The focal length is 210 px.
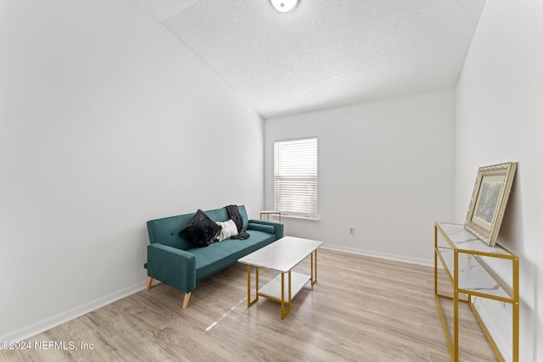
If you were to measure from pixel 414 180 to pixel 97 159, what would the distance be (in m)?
4.01

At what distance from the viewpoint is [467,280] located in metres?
1.50

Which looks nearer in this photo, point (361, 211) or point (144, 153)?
point (144, 153)

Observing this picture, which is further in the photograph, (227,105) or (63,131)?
(227,105)

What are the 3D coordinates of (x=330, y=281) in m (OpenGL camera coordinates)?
(0.73, -1.25, -2.56)

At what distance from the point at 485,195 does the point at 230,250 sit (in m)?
2.49

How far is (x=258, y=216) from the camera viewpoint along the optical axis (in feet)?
14.2

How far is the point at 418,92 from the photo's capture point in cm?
304

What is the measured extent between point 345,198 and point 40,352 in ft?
12.4

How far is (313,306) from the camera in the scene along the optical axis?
6.80 ft

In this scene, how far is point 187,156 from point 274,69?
1.78m

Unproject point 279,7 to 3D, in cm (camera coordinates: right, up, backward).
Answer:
(8, 181, -215)

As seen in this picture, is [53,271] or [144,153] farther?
[144,153]

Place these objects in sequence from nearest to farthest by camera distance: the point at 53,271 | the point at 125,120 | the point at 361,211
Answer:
the point at 53,271
the point at 125,120
the point at 361,211

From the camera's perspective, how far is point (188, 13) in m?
2.44

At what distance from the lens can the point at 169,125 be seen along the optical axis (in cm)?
273

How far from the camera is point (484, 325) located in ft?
5.59

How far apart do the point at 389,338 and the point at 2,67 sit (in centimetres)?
366

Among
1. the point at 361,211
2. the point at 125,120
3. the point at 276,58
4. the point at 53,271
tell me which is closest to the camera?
the point at 53,271

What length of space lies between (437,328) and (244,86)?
12.6 feet

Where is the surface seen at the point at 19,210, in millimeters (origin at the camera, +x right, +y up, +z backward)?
(-2018, -237, -1656)

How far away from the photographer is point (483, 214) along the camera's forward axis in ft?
5.16

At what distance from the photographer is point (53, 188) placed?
1.82m
